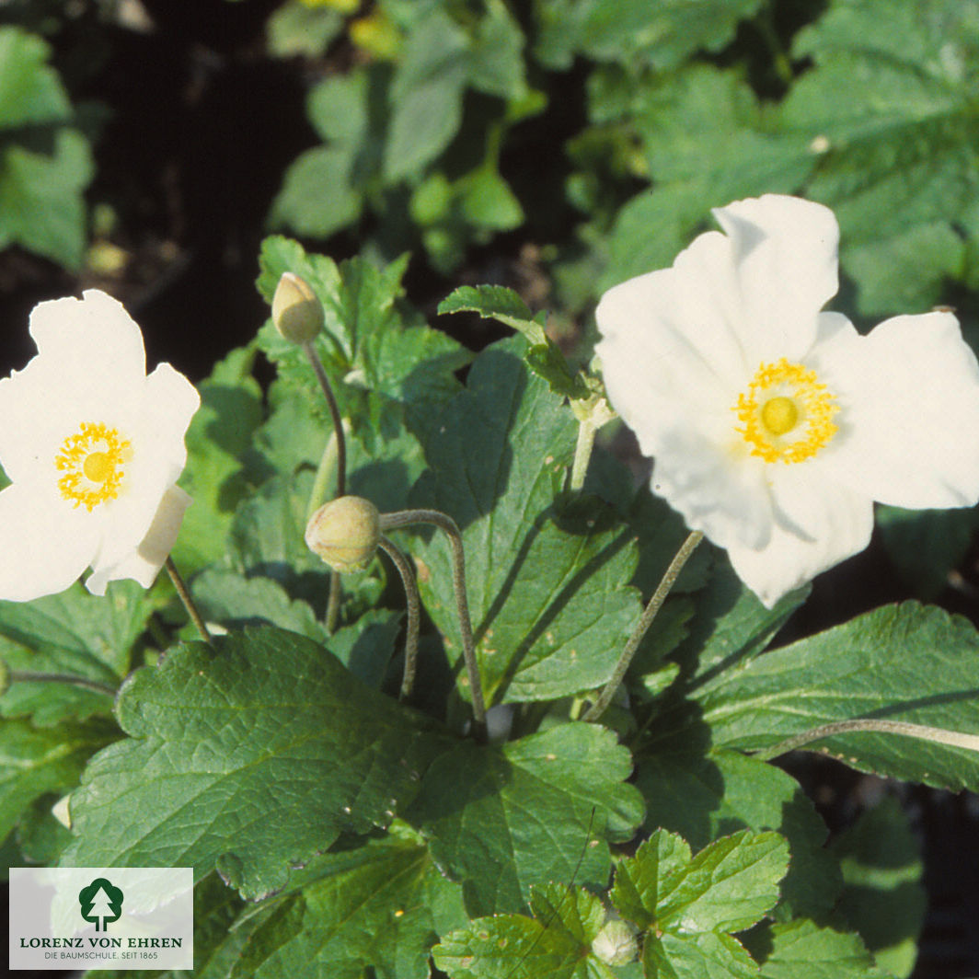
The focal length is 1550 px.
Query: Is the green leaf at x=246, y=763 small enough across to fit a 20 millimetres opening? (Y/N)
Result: N
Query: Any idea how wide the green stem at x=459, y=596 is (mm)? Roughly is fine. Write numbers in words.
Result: Two millimetres
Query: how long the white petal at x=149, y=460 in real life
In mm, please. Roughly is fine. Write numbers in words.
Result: Thirty-seven millimetres
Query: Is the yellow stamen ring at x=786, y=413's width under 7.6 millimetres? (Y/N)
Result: N
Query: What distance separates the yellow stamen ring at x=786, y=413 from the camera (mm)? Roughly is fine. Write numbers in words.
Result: Two hundred eighty-seven millimetres
